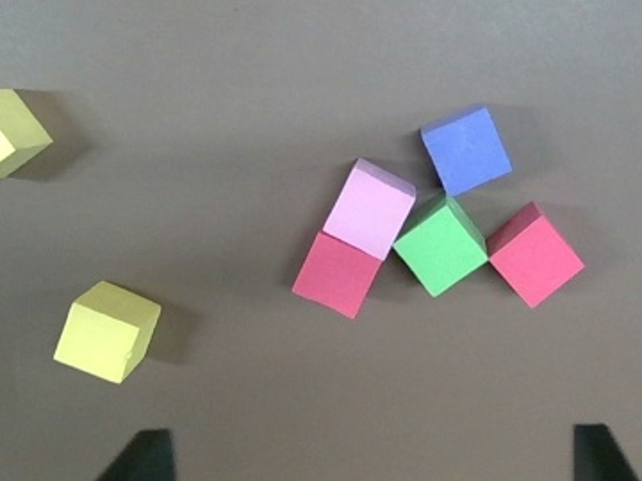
Operator: If you covered the half of the photo that does show the green block near (439, 246), which half would stay visible, right or left?
Robot: left
Operator: From the camera's viewpoint, would 'go right of the red block near (336, 275)' be a good hint for finding the green block near (439, 246)?
Robot: yes
Operator: Would the red block near (336, 275) have a bigger row number than the pink block near (375, 202) in an image array where row 0 is the top?
Robot: yes
Operator: If the image were displayed upside down on a monitor, which of the red block near (336, 275) or the pink block near (375, 202) would a viewer see further down the screen?
Robot: the pink block
